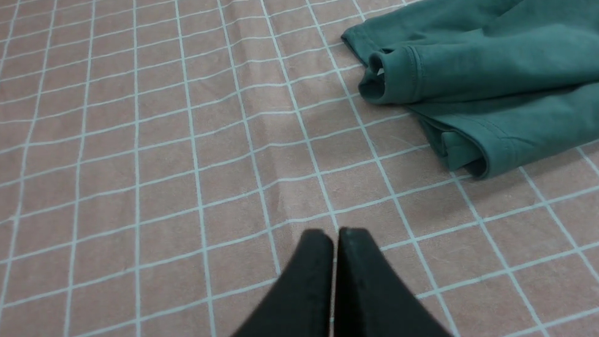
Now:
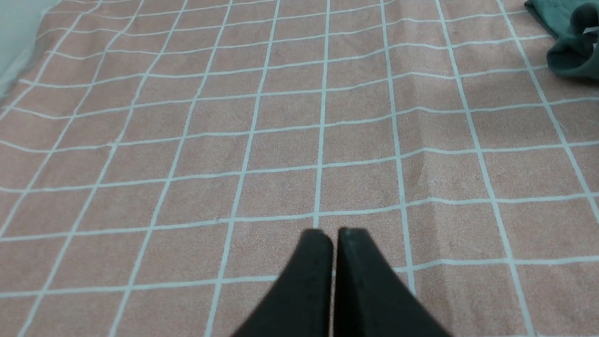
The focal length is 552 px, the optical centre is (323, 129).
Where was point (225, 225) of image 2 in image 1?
[132, 274]
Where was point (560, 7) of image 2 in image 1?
[366, 38]
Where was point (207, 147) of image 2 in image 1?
[102, 206]
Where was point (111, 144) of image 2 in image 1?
[12, 218]
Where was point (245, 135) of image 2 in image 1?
[132, 189]
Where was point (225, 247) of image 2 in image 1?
[136, 291]
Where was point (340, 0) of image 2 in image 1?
[191, 45]
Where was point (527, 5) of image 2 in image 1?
[343, 38]
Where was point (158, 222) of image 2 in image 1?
[75, 281]
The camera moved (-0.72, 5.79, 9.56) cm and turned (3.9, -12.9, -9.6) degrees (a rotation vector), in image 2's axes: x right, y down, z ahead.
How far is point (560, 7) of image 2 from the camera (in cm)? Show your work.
In image 1: (366, 38)
Lens distortion: small
Without the rotation = (366, 38) rotated by (-3.9, 12.9, 9.6) degrees = (506, 92)
Parallax in y = 92 - 7 = 85 px
Pixels from centre = 92 - 129 = -37 px
Depth = (focal length * move down - pixels from centre * move ahead) / parallax = (552 * 5.79 - (-37) * 9.56) / 85 = (3196.08 - (-353.72)) / 85 = 3549.8 / 85 = 41.8 cm
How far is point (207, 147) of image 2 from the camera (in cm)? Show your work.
In image 1: (102, 206)
Lens distortion: small
Without the rotation = (102, 206) rotated by (-3.9, 12.9, 9.6) degrees = (222, 213)
Parallax in y = 213 - 147 = 66 px
Pixels from centre = 213 - 129 = 84 px
Depth = (focal length * move down - pixels from centre * move ahead) / parallax = (552 * 5.79 - 84 * 9.56) / 66 = (3196.08 - 803.04) / 66 = 2393.04 / 66 = 36.3 cm
